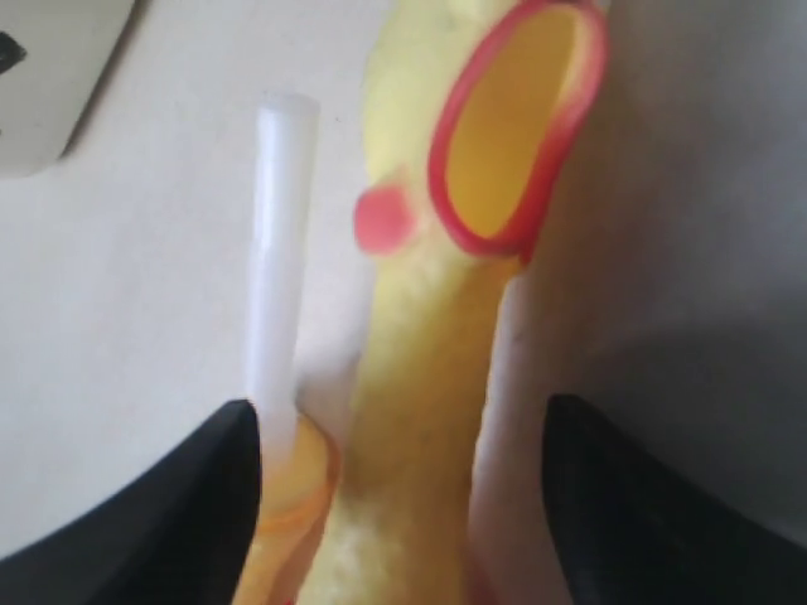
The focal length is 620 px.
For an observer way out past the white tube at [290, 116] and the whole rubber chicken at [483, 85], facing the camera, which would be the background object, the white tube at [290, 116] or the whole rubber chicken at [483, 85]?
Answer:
the whole rubber chicken
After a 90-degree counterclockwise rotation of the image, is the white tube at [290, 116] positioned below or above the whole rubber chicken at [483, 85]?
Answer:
below
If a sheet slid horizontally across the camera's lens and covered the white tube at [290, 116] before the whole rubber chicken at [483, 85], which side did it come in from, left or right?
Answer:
left
